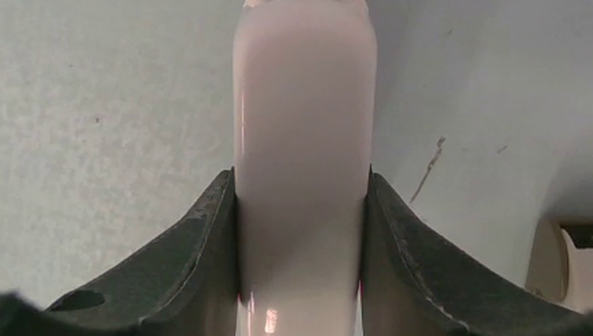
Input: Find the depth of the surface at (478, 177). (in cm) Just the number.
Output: 18.1
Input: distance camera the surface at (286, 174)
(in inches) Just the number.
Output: 4.7
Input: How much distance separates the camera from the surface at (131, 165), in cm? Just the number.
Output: 19.0
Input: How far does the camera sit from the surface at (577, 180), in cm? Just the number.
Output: 17.9
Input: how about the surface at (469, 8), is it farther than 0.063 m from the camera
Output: Yes.
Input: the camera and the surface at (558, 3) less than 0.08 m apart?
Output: No.
